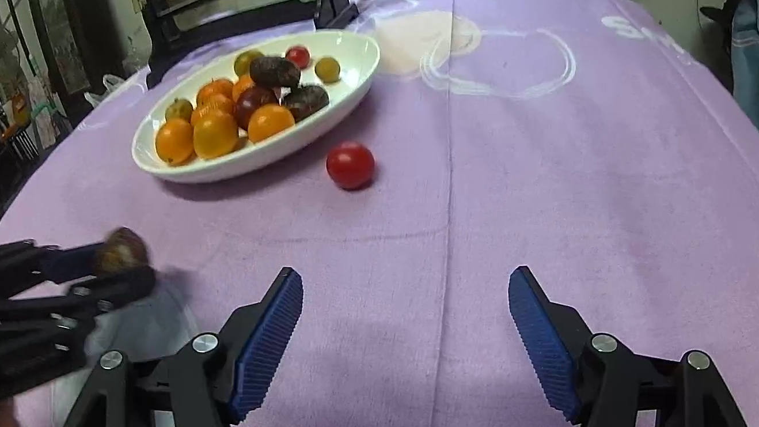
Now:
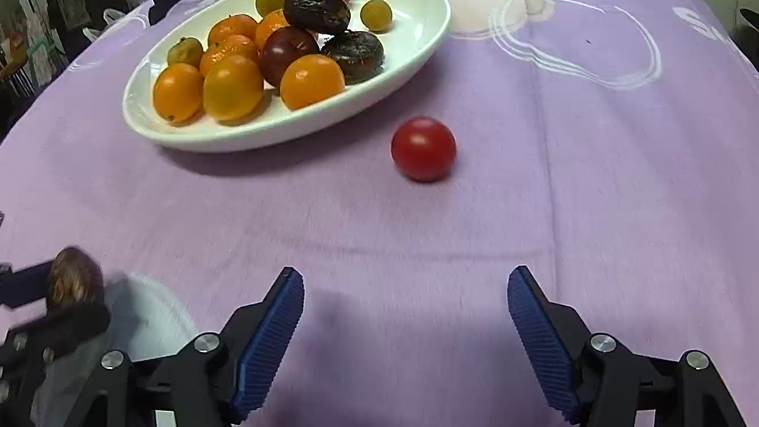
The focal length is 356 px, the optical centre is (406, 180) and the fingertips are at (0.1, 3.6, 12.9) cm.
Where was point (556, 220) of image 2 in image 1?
[452, 207]
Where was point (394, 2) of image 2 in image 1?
[340, 57]
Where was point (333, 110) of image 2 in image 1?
[286, 142]
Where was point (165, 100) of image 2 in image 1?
[165, 147]
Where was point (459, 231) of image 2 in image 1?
[375, 221]
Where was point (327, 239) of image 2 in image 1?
[281, 235]
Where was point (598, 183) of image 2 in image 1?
[492, 175]
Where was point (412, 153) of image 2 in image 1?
[341, 168]
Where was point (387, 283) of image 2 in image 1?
[320, 260]
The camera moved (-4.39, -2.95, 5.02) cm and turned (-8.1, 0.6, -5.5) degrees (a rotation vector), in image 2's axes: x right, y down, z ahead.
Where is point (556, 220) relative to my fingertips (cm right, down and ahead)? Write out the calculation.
In image 1: (452, 207)
Lens distortion: too large to triangulate
Depth by eye ≈ 15.0 cm
Right of the camera ≈ 6.7 cm
Down from the camera ≈ 1.8 cm
Offset = (right, down, depth) - fingertips = (6.7, 1.8, 15.0) - (0.1, 3.6, 12.9) = (6.6, -1.8, 2.1) cm
Is that point where the fingertips would close? no
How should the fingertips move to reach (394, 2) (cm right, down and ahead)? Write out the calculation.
In image 1: (340, 57)
Lens distortion: noticeable, but triangulation still works here
With the camera's turn undone = (340, 57) rotated by (8.1, -0.6, 5.5) degrees = (347, -9)
Parallax in x = 347 - 394 = -47 px
Pixels from centre = 347 - 406 = -59 px
Depth = (focal length · move right - pixels from centre · move ahead) / parallax = (356 · (-4.39) - (-59) · 5.02) / (-47) = (-1562.84 - (-296.18)) / (-47) = -1266.66 / (-47) = 27.0 cm
Right of the camera ≈ -1.0 cm
Down from the camera ≈ -14.9 cm
Offset = (right, down, depth) - fingertips = (-1.0, -14.9, 27.0) - (0.1, 3.6, 12.9) = (-1.1, -18.5, 14.1) cm
Is that point where the fingertips would close? no
